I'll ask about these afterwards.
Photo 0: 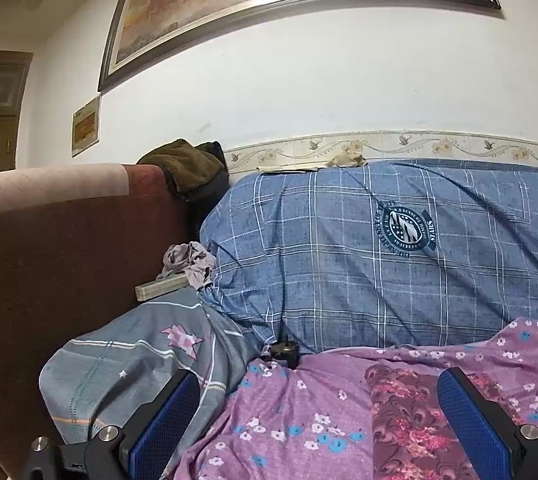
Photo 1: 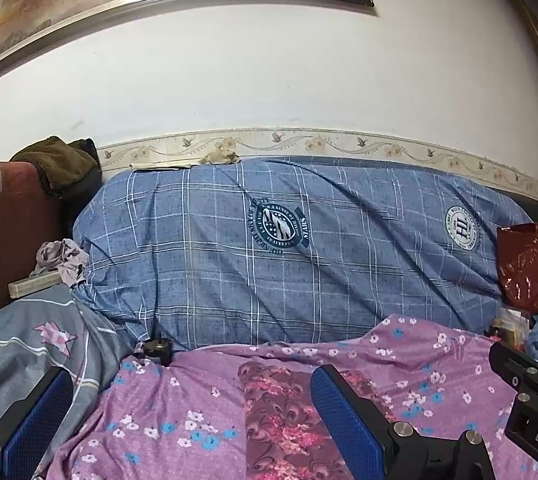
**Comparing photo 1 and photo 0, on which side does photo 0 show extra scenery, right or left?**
left

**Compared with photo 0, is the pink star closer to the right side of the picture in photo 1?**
no

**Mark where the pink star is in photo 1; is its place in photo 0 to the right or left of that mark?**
right

